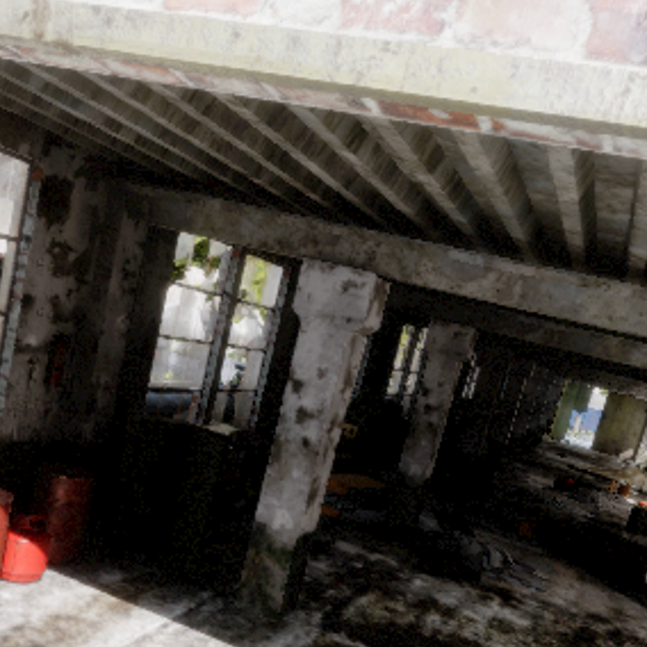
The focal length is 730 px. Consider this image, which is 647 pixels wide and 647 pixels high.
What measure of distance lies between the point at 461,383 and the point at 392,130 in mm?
27294

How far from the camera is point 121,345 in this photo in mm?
9279

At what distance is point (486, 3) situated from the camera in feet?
6.17

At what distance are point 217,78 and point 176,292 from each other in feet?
157

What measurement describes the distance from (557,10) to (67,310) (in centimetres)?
768

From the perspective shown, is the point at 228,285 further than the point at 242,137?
Yes

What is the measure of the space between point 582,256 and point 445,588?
5619mm

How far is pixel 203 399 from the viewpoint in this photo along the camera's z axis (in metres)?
12.0

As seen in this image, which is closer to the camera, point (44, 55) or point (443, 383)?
point (44, 55)

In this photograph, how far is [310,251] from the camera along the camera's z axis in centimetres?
807

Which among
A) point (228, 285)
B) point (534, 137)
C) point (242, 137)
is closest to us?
point (534, 137)

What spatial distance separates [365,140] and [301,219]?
2.51m

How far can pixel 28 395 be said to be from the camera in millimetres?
8284

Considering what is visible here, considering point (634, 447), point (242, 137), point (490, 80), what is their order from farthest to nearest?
1. point (634, 447)
2. point (242, 137)
3. point (490, 80)

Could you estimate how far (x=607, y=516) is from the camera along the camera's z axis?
20718mm

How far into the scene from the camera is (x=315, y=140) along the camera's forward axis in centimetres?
600

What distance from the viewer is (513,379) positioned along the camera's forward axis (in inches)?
965

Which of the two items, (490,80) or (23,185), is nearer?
(490,80)

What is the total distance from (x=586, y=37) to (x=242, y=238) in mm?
6774

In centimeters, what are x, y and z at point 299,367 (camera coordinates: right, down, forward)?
(-24, 54, 788)

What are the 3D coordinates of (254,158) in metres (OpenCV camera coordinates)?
(-0.57, -1.31, 6.61)

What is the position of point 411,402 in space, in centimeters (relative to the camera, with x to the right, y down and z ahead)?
(305, 287, 2494)

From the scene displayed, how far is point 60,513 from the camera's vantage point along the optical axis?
7.92 meters
